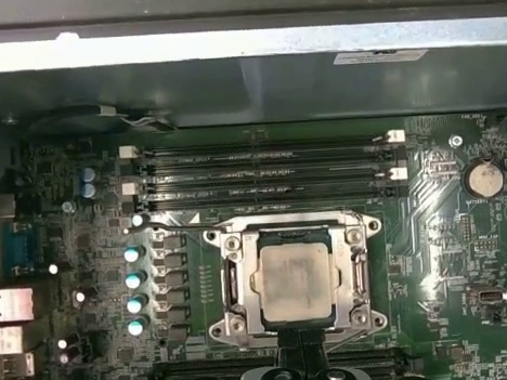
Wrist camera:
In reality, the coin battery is 2.3 centimetres wide.
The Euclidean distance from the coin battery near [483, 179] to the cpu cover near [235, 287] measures 15.4 centimetres.
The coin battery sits 24.5 centimetres from the camera.
